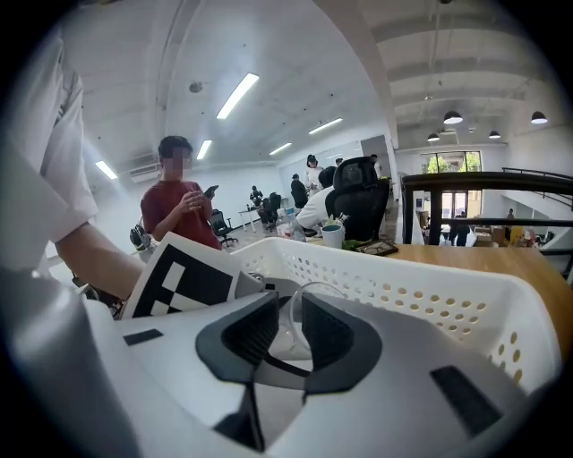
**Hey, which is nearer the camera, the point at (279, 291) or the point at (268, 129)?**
It looks like the point at (279, 291) is nearer.

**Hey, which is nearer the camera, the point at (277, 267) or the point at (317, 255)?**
It looks like the point at (317, 255) is nearer.

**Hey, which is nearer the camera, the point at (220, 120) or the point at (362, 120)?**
It looks like the point at (220, 120) is nearer.

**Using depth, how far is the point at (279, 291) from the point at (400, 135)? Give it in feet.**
It comes to 21.2 ft.

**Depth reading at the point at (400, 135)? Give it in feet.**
I'd say 12.0 ft.

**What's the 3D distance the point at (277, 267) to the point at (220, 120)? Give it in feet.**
About 14.5 ft apart.

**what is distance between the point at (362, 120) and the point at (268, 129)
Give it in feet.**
Roughly 10.5 ft in a straight line.

